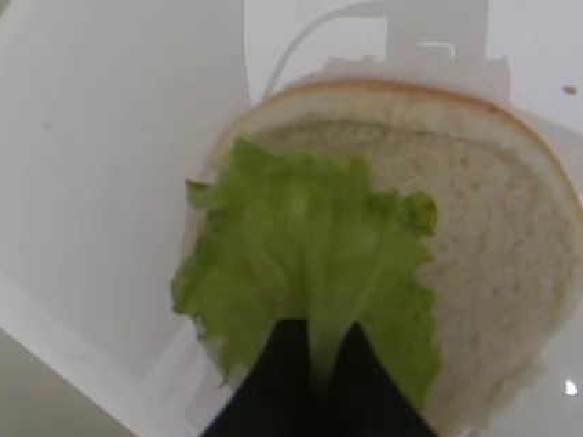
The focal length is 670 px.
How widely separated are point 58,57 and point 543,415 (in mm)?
146

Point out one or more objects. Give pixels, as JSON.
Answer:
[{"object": "lettuce", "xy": [306, 269]}]

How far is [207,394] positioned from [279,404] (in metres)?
0.100

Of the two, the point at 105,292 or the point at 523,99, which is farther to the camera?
the point at 105,292

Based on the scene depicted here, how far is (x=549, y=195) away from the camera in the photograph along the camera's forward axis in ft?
0.443

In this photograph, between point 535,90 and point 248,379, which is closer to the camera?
point 248,379

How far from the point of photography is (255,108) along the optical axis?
0.154 m

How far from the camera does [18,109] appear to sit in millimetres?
166

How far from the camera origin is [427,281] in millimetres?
146

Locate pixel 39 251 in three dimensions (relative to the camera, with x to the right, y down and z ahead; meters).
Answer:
(-0.065, 0.008, 0.179)

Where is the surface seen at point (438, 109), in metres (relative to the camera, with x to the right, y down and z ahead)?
(0.030, -0.022, 0.135)

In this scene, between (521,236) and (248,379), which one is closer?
(248,379)

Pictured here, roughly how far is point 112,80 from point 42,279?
2.28 inches

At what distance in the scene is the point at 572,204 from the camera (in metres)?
0.136

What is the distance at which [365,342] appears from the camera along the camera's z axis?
0.352 feet

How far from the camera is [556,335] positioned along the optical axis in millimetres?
160

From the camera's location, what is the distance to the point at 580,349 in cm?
16.0
